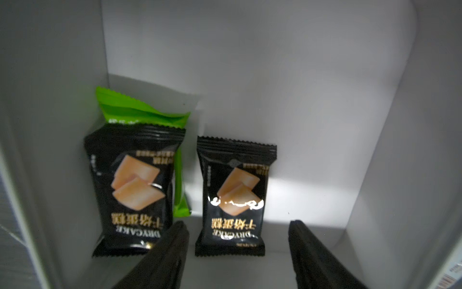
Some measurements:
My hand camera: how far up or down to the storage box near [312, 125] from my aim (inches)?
up by 1.9
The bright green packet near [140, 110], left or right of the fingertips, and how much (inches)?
left by 2.1
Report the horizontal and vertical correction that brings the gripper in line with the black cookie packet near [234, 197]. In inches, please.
right by 0.0 and up by 0.3
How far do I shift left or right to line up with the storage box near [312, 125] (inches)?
right by 2.1
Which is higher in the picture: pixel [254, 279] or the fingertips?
the fingertips
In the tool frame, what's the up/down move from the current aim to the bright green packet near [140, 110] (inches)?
up by 2.4
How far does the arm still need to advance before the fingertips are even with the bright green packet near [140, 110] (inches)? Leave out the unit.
1.2
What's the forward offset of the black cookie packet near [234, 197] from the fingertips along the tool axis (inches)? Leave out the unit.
0.7
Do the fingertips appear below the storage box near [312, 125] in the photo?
yes
